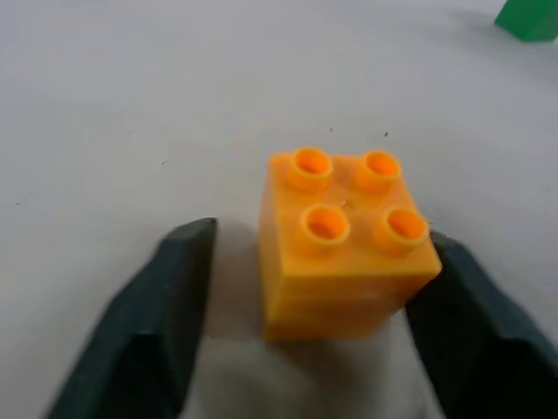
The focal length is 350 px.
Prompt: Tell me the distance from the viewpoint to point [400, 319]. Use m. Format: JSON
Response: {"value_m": 0.092}

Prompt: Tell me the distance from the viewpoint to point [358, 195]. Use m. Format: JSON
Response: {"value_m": 0.080}

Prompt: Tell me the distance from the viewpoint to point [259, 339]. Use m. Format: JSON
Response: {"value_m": 0.085}

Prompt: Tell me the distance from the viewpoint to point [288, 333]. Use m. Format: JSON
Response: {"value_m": 0.084}

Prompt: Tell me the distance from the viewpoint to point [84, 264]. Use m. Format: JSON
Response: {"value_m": 0.090}

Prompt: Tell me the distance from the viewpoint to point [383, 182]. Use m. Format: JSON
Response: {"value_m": 0.078}

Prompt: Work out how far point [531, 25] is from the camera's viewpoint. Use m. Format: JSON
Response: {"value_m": 0.219}

